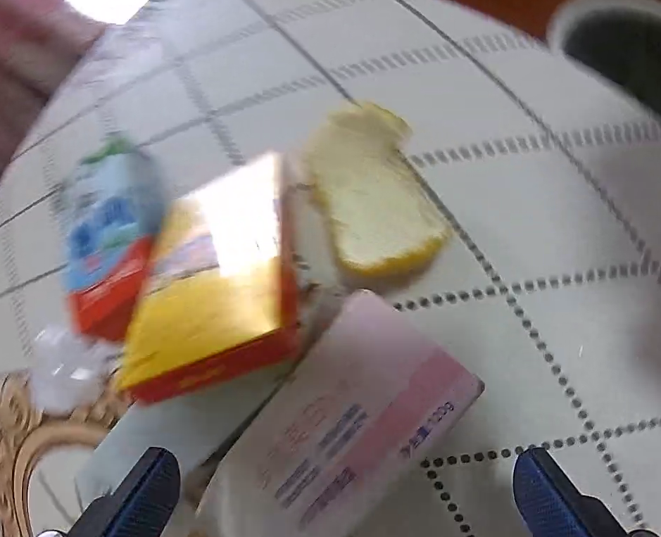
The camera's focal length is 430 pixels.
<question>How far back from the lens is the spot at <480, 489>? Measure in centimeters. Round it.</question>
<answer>11</answer>
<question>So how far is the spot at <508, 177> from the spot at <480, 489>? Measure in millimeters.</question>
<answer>100</answer>
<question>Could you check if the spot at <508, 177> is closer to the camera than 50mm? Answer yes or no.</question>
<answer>no</answer>
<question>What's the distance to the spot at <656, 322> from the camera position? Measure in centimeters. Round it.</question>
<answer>10</answer>
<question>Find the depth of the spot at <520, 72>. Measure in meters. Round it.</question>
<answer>0.14</answer>
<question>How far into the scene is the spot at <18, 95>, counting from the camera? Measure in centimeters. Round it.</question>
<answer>81</answer>
